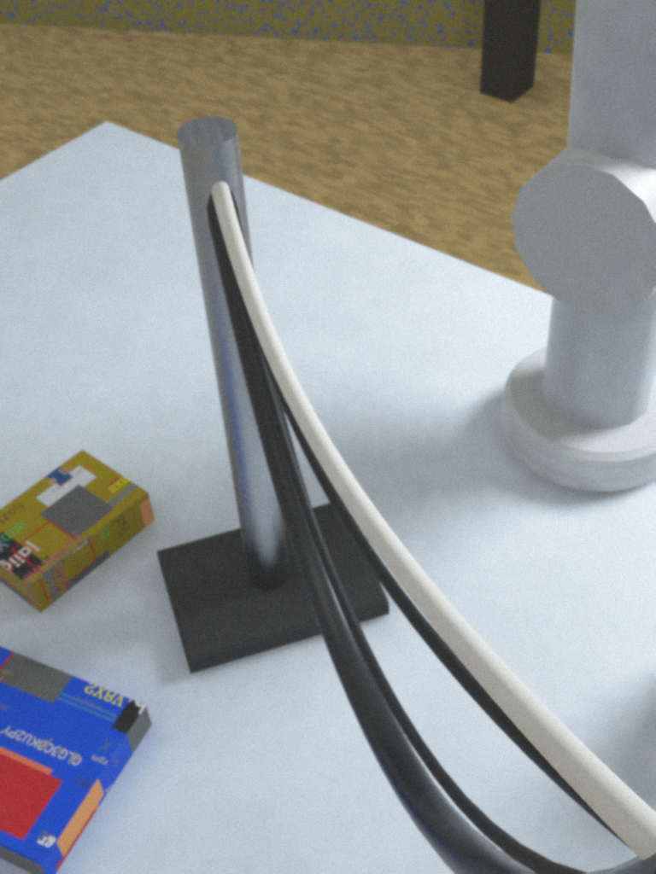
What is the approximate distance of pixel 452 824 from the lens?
1.087ft

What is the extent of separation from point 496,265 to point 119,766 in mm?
1948

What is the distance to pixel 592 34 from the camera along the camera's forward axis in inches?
20.90

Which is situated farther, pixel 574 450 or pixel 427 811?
pixel 574 450

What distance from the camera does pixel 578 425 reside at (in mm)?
691

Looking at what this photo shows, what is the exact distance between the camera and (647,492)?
0.695m

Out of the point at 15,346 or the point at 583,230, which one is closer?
the point at 583,230

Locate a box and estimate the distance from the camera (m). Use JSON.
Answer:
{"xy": [67, 527], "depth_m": 0.660}

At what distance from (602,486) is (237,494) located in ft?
0.804

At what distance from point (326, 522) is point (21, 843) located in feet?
0.824

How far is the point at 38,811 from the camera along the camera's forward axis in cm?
53.6

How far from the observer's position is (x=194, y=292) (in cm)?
87.3

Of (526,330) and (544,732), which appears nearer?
(544,732)

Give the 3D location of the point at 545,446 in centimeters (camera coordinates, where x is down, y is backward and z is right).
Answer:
(0.6, -68.4, 13.7)

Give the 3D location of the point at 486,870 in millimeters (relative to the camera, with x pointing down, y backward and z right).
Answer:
(114, -286, 42)

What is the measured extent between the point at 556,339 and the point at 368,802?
296 mm

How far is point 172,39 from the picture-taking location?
328.6cm

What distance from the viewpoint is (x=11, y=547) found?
2.136 ft
